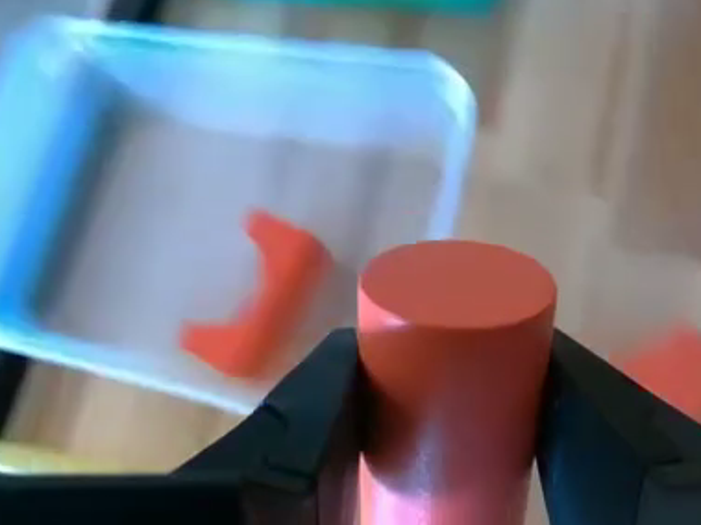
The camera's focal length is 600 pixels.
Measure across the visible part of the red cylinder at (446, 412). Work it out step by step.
Actual span ≈ 2.5 cm
Edge pixels: (372, 412), (539, 412)
Span in the image = 539 - 372 = 167 px
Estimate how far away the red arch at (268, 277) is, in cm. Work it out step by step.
Actual span ≈ 6.1 cm
Edge pixels: (215, 368), (299, 227)
Span in the image = √((299 - 215)² + (368 - 227)²) = 164 px
Depth = focal length · actual span / span in the image = 600 · 6.1 / 164 = 22.3 cm
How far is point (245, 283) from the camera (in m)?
0.259
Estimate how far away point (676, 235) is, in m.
0.234
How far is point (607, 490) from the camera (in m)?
0.070
